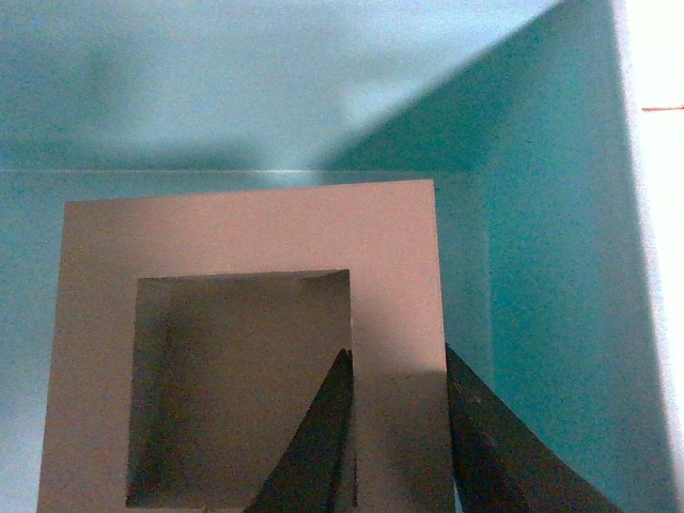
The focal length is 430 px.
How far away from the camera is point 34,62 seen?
0.439 ft

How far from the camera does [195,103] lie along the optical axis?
15.2 cm

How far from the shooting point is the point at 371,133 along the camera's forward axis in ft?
0.550

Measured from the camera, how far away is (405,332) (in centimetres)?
8.8

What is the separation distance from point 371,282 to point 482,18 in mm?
82

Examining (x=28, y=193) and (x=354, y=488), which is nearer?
(x=354, y=488)

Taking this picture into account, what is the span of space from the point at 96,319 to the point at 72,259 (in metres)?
0.015

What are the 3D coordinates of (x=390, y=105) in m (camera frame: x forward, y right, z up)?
(0.151, 0.017, 0.056)

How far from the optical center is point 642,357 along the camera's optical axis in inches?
3.37

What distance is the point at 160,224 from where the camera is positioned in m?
0.096

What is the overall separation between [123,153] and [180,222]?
0.377 ft

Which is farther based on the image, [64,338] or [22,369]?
[22,369]

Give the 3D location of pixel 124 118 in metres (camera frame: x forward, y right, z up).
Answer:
(0.161, -0.083, 0.055)

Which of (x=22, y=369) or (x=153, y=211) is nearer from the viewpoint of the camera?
(x=153, y=211)

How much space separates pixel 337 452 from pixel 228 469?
0.162ft

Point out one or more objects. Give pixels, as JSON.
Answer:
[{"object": "blue box", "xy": [556, 214]}]

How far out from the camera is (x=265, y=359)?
4.25 inches

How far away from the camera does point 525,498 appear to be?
58 millimetres
